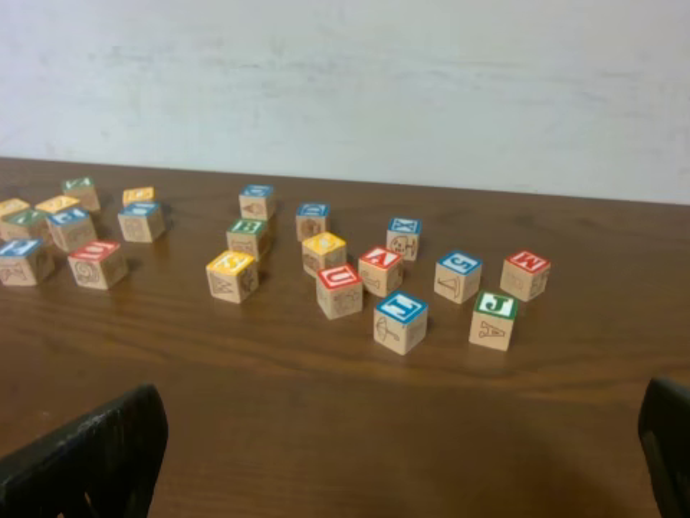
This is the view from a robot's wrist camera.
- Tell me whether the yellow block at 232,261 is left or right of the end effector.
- left
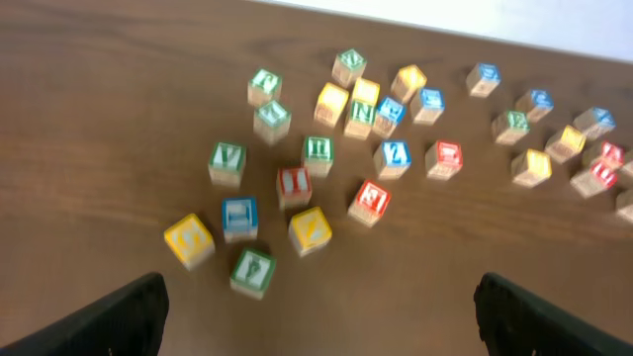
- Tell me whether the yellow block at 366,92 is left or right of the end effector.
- right
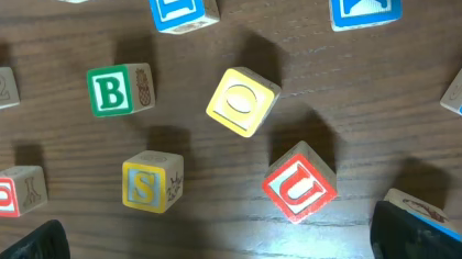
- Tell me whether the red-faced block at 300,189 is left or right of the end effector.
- right
